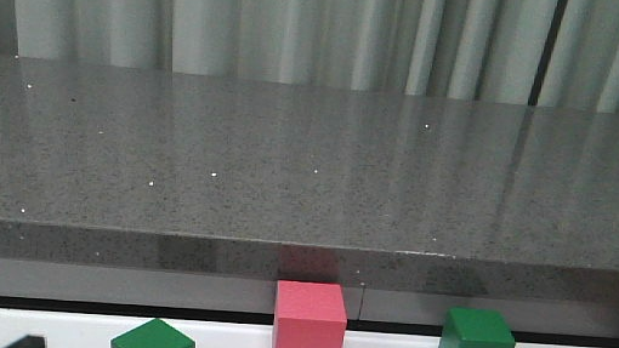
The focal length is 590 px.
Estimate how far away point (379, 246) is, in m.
0.552
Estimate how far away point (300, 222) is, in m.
0.583
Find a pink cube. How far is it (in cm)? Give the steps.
Position in the image: (310, 315)
Endpoints: (275, 326), (345, 330)
Span in pixels = √((345 - 275)² + (330 - 326)²) = 70 px
True span ≈ 6.0 cm
Distance = focal length · true span / span in pixels = 590 · 6.0 / 70 = 50.6 cm
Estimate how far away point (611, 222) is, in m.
0.653
